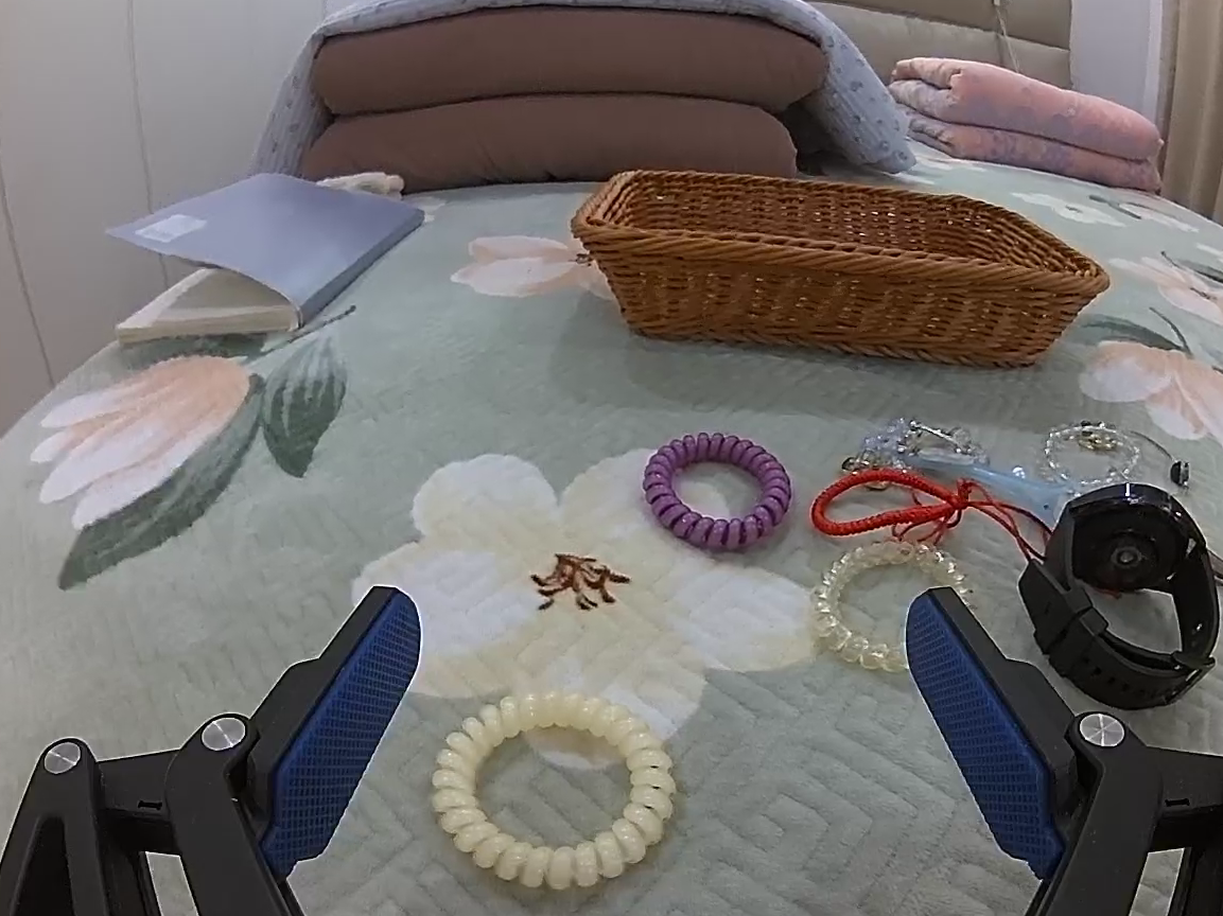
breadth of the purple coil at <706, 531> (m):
0.05
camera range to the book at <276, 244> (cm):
40
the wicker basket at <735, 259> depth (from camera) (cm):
29
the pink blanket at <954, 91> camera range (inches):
47
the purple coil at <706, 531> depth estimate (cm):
21
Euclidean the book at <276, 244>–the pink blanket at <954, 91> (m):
1.31
